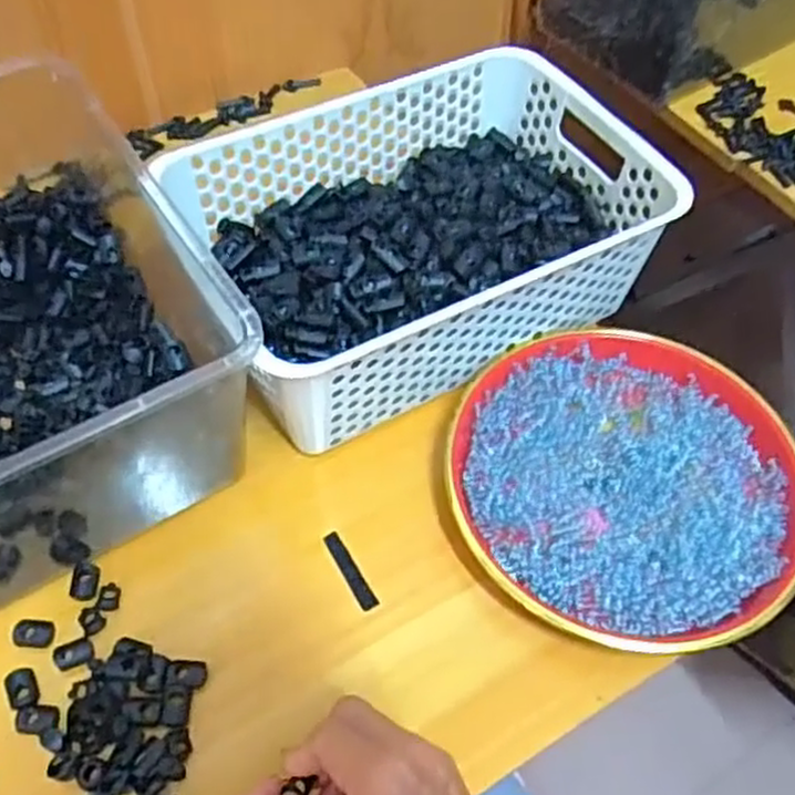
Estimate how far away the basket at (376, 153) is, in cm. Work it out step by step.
Edge pixels: (255, 385), (688, 179)
True size ≈ 33.7 cm
Size in the image = sqrt((688 - 255)^2 + (385 - 179)^2) = 480 px
Focal length ≈ 800 px
Depth = focal length * true size / size in the image = 800 * 33.7 / 480 = 56.2 cm
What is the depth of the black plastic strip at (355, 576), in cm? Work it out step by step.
Edge pixels: (327, 534), (372, 609)
True size ≈ 5.2 cm
Size in the image = sqrt((372 - 327)^2 + (609 - 534)^2) = 87 px
Depth = focal length * true size / size in the image = 800 * 5.2 / 87 = 47.8 cm
